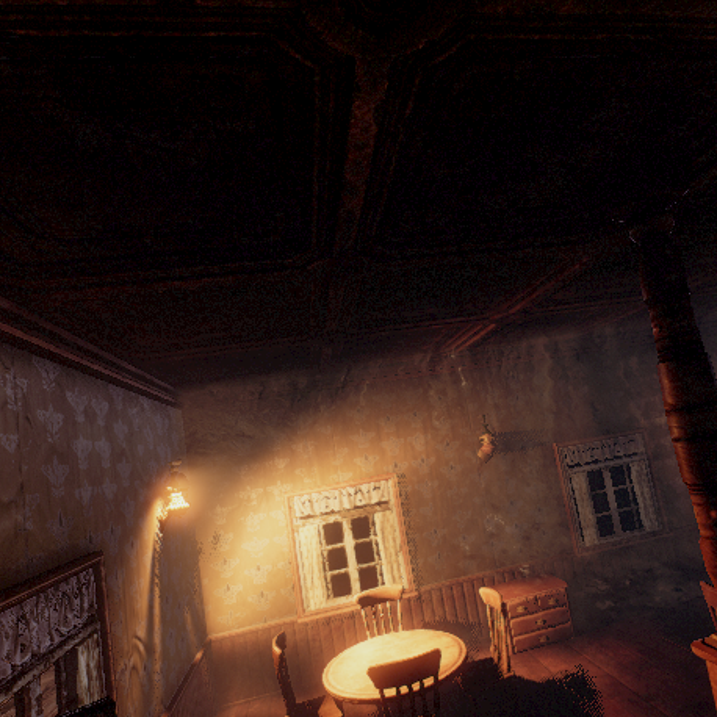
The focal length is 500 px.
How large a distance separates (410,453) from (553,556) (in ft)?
8.48

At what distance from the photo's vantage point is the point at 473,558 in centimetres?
681

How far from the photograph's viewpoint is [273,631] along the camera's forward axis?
6.38 meters

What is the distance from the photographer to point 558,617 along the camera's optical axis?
20.0ft

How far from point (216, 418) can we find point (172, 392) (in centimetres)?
86

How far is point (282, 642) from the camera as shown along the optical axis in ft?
16.1

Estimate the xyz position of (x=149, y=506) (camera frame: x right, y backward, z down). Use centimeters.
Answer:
(-198, -496, 143)

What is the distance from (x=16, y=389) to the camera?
303 cm

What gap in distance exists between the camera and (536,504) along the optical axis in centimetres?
704

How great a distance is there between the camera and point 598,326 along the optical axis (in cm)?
651

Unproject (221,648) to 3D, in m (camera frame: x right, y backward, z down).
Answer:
(-1.69, -6.30, 3.65)

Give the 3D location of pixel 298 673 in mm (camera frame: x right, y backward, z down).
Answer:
(-752, -6307, 4036)

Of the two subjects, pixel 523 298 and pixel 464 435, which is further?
pixel 464 435

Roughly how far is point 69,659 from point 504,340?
540cm

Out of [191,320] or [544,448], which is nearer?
[191,320]

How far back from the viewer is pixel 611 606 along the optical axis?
680cm

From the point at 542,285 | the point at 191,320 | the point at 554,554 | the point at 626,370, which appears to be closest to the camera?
the point at 191,320

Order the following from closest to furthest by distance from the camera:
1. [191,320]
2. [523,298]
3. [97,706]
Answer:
[97,706], [191,320], [523,298]

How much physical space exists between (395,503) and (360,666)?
235 centimetres

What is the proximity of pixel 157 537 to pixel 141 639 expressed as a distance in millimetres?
1008

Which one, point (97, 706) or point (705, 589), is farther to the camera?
point (705, 589)

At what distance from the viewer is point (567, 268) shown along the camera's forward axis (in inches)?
148

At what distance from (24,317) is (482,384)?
5.71 m
